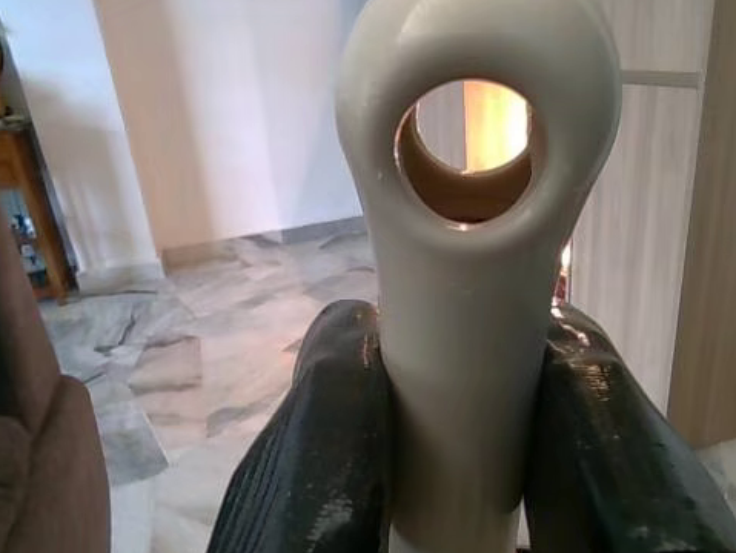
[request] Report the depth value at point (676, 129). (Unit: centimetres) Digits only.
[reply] 110.7
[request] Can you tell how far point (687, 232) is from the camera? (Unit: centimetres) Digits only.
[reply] 110.9
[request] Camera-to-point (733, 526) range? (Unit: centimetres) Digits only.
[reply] 6.0
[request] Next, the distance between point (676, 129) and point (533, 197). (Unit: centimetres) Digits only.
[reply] 120.4
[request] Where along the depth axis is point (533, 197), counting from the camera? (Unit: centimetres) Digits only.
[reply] 6.3
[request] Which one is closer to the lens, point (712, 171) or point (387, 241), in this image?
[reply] point (387, 241)
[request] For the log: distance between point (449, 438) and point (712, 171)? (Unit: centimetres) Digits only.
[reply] 115.9
